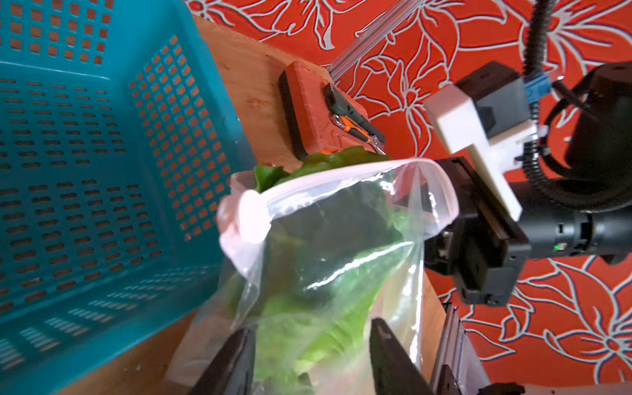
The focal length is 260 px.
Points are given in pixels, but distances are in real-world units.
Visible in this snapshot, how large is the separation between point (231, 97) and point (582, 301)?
827 mm

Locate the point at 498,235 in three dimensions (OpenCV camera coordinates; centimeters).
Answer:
(12.6, 2.4, 18.1)

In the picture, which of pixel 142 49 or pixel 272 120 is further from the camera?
pixel 272 120

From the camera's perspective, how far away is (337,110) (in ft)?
1.629

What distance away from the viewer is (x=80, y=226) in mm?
201

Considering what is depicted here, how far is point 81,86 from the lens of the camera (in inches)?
9.20

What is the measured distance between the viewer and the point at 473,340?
725 mm

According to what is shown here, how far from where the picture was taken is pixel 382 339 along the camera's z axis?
0.279 ft

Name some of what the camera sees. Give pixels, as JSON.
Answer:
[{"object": "zipper bag", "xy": [336, 242]}]

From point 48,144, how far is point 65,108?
0.125 feet

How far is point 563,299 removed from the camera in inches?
23.76

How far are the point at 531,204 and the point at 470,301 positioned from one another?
0.274ft

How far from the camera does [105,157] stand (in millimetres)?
230

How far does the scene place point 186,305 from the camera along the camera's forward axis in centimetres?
15.1

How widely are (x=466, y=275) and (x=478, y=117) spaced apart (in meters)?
0.121

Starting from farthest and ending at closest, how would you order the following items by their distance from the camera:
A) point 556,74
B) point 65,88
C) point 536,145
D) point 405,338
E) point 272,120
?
point 556,74 > point 272,120 > point 65,88 > point 536,145 > point 405,338

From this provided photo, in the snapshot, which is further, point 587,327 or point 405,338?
point 587,327

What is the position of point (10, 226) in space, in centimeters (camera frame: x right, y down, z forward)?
(-20.9, 1.9, 17.2)
